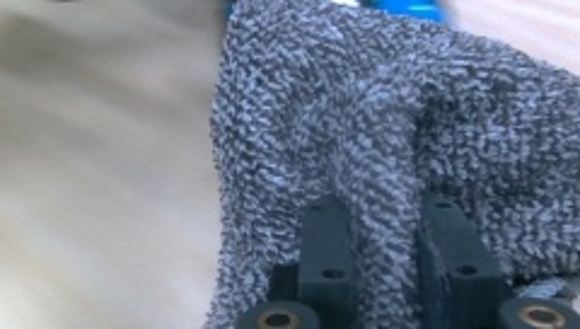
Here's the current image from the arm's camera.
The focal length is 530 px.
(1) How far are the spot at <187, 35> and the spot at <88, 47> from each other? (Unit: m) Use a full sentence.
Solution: The estimated distance from the spot at <88, 47> to the spot at <187, 35> is 0.04 m.
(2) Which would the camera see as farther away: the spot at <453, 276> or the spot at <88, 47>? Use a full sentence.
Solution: Of the spot at <453, 276> and the spot at <88, 47>, the one with the larger depth is the spot at <88, 47>.
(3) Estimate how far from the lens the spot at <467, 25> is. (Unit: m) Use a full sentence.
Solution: From the lens, the spot at <467, 25> is about 0.18 m away.
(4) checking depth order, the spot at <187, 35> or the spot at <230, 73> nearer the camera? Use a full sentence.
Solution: Of the spot at <187, 35> and the spot at <230, 73>, nearest the camera position is the spot at <230, 73>.
